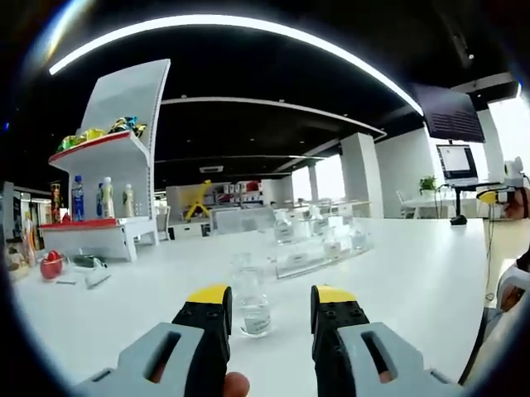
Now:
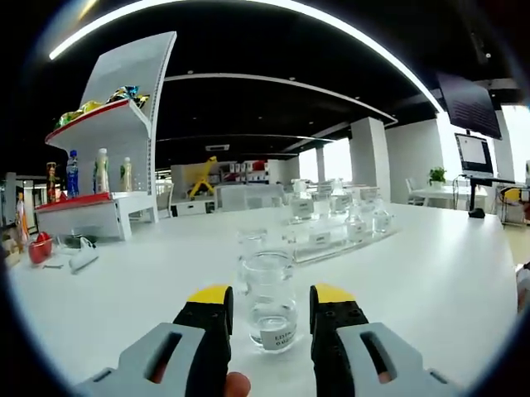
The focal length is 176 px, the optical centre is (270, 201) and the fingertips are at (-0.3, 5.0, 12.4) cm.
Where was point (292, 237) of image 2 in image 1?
[274, 258]
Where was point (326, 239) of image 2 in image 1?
[304, 258]
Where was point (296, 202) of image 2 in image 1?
[277, 229]
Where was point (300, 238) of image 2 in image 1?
[280, 258]
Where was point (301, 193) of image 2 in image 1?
[282, 220]
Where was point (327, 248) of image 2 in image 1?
[306, 265]
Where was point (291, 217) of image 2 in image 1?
[275, 241]
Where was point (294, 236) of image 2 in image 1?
[276, 256]
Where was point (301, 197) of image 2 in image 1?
[283, 224]
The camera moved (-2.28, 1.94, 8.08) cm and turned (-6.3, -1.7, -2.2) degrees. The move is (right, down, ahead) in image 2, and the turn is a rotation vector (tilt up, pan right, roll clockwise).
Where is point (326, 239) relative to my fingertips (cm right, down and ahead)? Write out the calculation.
In image 1: (304, 258)
Lens distortion: too large to triangulate
Estimated depth ≈ 32.5 cm
Right of the camera ≈ 10.9 cm
Down from the camera ≈ 7.4 cm
Offset = (right, down, depth) − fingertips = (10.9, 7.4, 32.5) − (-0.3, 5.0, 12.4) = (11.2, 2.4, 20.1) cm
Between the fingers? no
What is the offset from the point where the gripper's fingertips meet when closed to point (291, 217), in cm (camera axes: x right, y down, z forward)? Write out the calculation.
In image 1: (275, 241)
Lens distortion: too large to triangulate
Estimated depth ≈ 35.9 cm
Right of the camera ≈ 4.4 cm
Down from the camera ≈ 3.4 cm
Offset = (right, down, depth) − fingertips = (4.4, 3.4, 35.9) − (-0.3, 5.0, 12.4) = (4.7, -1.6, 23.5) cm
Between the fingers? no
